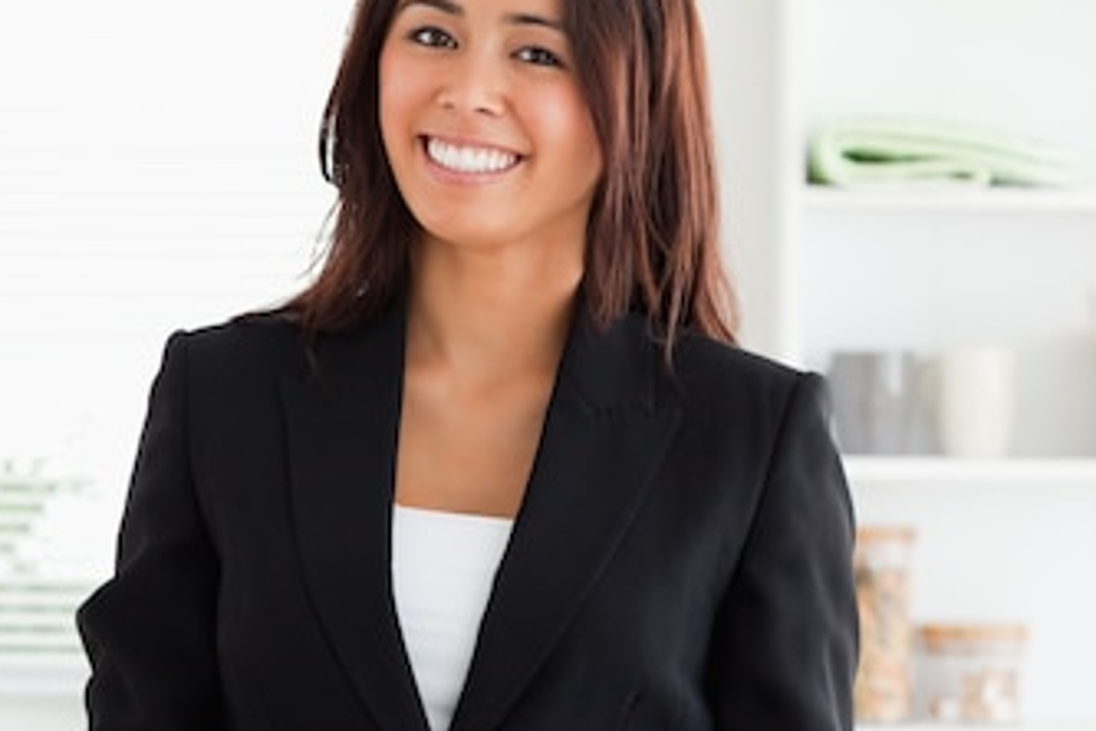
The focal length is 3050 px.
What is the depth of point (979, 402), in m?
3.811
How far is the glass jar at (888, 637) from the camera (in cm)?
379.5
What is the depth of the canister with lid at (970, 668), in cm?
381.6
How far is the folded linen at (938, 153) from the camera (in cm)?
381.2
